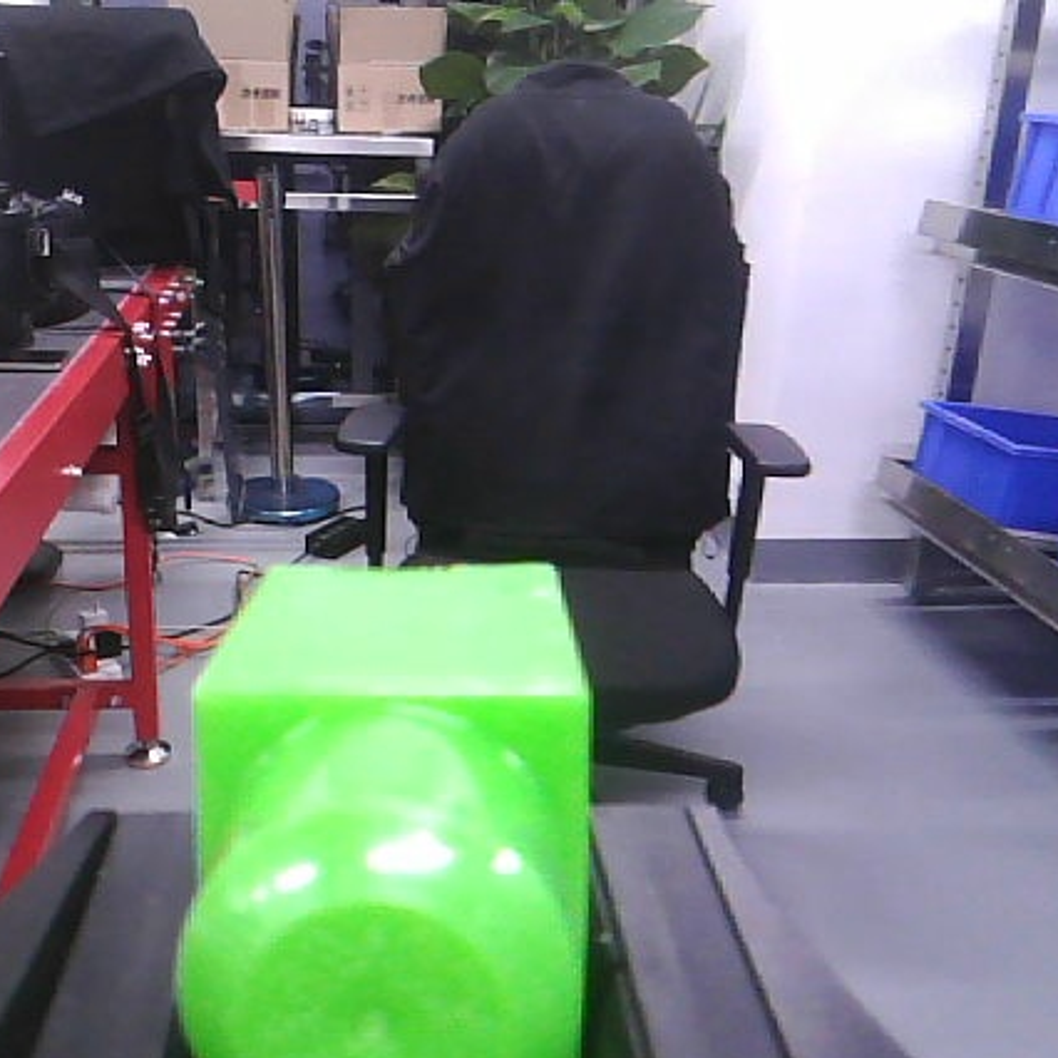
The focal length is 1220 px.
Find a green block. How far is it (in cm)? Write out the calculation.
Location: (386, 746)
Edge pixels: (197, 879), (589, 879)
Span in the image = 589 - 197 = 392 px
Physical span ~ 2.9 cm
Distance from the camera = focal length * physical span / span in the image = 1220 * 2.9 / 392 = 9.0 cm
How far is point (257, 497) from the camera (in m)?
2.97
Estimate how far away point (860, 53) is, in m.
2.36
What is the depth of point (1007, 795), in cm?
202.2
